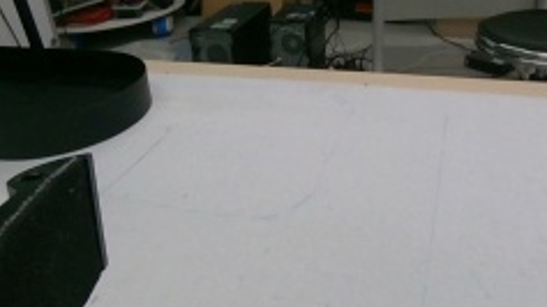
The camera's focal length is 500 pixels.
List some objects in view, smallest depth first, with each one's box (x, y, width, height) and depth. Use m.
1. black computer tower: [189, 2, 81, 63], 1.736 m
2. black computer tower: [270, 2, 58, 65], 1.827 m

